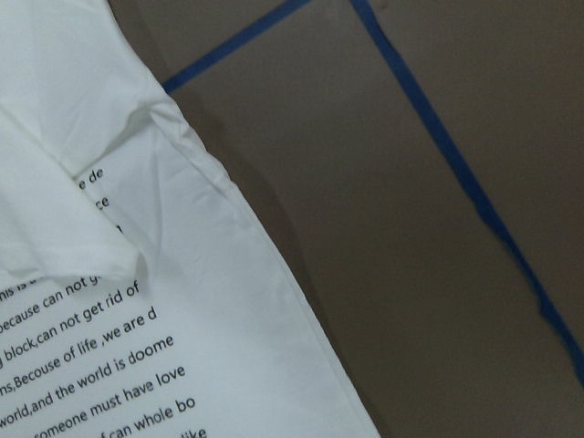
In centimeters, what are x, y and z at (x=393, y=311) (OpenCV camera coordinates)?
(6.4, 6.0, 26.9)

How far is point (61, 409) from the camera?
317 mm

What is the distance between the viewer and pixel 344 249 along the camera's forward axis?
278mm

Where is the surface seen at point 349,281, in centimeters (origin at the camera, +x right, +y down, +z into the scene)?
(3.7, 4.2, 27.6)

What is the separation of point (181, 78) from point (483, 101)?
8.15 inches

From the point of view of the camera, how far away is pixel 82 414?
1.025 feet

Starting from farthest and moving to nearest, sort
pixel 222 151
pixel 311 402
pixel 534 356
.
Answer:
pixel 222 151 > pixel 311 402 > pixel 534 356

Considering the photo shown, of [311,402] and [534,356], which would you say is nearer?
[534,356]

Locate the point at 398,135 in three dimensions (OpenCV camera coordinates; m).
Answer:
(0.068, -0.053, 0.272)

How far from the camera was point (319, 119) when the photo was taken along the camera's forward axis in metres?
0.284

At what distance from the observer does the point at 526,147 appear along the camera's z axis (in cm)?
25.5

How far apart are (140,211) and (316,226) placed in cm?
13.0

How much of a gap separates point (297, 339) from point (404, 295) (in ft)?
0.252

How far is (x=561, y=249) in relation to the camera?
249 mm

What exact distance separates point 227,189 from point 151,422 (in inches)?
6.86

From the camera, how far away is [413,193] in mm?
269

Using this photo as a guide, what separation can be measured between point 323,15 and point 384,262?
172 millimetres

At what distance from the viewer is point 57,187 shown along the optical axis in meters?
0.303

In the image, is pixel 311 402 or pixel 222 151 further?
pixel 222 151

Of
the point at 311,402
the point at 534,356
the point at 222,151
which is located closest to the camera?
the point at 534,356

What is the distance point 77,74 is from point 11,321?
20.1 centimetres

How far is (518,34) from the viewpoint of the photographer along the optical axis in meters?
0.259

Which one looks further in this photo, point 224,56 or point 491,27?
point 224,56
